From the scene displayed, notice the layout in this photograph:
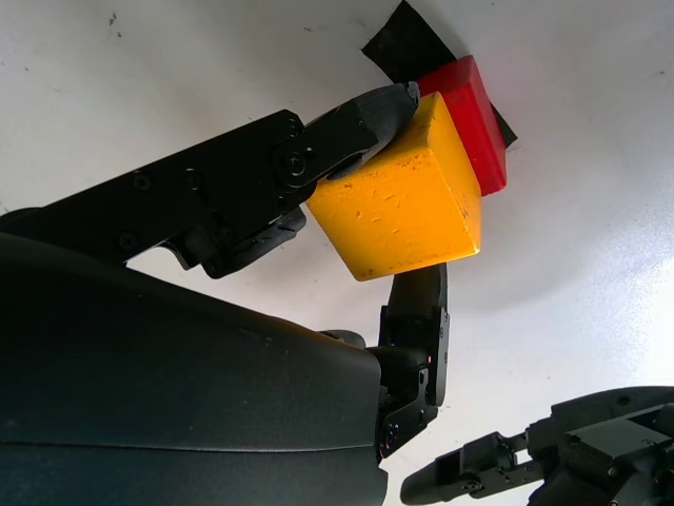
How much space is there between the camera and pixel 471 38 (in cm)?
18.4

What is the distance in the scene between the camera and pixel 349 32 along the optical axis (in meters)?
0.20

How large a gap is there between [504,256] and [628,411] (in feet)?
0.33

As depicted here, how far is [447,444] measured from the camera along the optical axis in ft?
1.29

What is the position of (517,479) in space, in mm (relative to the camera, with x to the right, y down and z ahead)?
(98, 128, 233)

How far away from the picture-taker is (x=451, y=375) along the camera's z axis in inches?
13.08

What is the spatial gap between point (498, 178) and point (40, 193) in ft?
1.12

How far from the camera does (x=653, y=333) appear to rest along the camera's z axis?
25.6cm

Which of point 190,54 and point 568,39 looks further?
point 190,54

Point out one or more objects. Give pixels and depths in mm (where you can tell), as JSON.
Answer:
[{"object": "red block", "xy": [469, 121], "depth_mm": 157}, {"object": "yellow block", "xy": [405, 207]}]

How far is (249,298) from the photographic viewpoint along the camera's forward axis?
341 mm

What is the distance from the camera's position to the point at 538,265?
24.8cm

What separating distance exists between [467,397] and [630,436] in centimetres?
18.7

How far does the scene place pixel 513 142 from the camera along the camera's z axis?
207 millimetres

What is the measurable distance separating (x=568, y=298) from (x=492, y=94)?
0.14 meters

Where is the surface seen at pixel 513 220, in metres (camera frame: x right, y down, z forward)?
(0.095, -0.018, 0.234)

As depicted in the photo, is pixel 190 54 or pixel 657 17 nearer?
pixel 657 17

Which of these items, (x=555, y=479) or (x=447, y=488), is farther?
(x=447, y=488)
